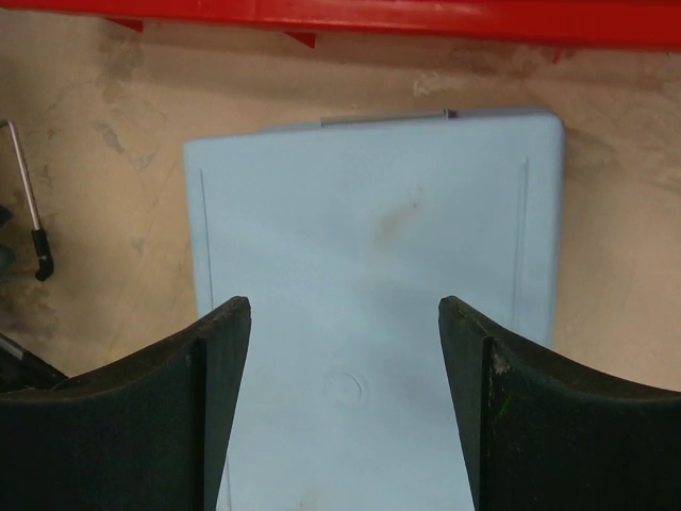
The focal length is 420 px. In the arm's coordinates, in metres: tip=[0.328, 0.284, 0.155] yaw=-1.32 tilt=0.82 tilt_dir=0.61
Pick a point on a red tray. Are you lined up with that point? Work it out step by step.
Red tray: pixel (630, 23)
Going straight down, the gripper lands at: (386, 279)
Offset right in the picture ≈ 0.094 m
Offset up in the picture ≈ 0.101 m
Picture right, in the arm's axes = (cos(yaw), sin(yaw)) = (cos(-1.32), sin(-1.32)) = (0.248, -0.969)
Picture up, in the arm's axes = (-sin(yaw), cos(yaw)) = (0.969, 0.248)
Move = offset right · picture right + offset up · picture up = 0.094 · (0.248, -0.969) + 0.101 · (0.969, 0.248) = (0.121, -0.066) m
Target = tip + move = (0.328, 0.284) + (0.121, -0.066) = (0.449, 0.218) m
Length of the move = √(0.121² + (-0.066)²) = 0.138 m
Lined up (within 0.02 m)? 0.138 ≥ 0.02, so no
